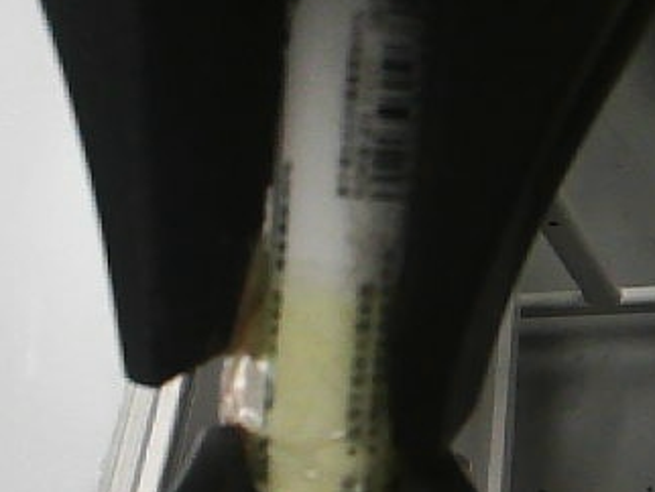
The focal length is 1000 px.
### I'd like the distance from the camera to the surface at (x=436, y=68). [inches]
3.5 inches

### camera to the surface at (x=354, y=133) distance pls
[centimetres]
9.5 centimetres

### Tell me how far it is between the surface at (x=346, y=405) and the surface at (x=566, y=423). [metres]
1.121 metres

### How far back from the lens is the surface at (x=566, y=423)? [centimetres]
116.9 centimetres

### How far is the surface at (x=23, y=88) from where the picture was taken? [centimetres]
35.8 centimetres

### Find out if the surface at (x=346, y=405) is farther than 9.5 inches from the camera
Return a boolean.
false

